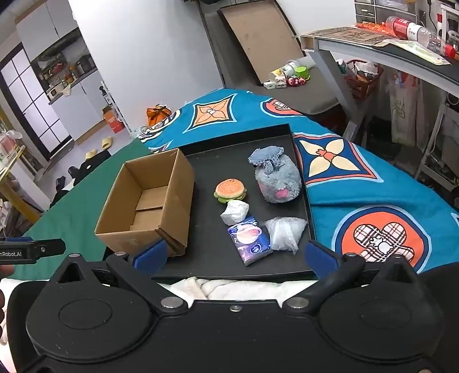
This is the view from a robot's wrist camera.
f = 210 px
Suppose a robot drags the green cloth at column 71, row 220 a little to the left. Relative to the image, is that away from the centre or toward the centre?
away from the centre
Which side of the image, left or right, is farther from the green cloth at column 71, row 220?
right
